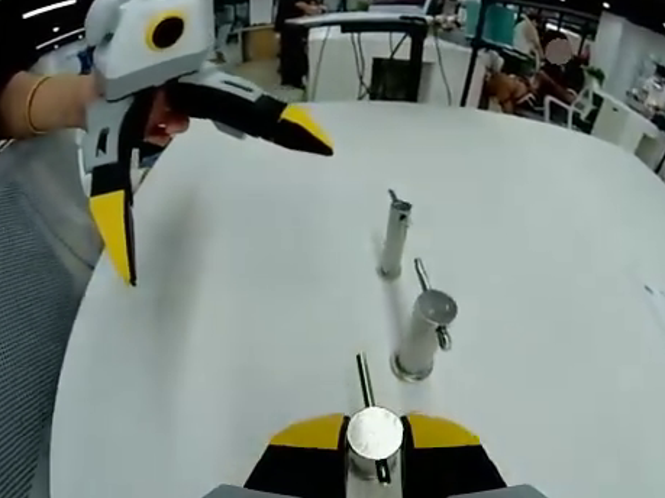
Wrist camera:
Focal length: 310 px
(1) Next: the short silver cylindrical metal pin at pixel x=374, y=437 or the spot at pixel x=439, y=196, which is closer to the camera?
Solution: short silver cylindrical metal pin at pixel x=374, y=437
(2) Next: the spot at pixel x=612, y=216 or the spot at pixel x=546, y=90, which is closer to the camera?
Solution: spot at pixel x=612, y=216
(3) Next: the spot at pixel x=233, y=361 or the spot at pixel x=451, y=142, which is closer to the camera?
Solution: spot at pixel x=233, y=361
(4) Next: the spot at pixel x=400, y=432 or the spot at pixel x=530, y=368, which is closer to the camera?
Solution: spot at pixel x=400, y=432
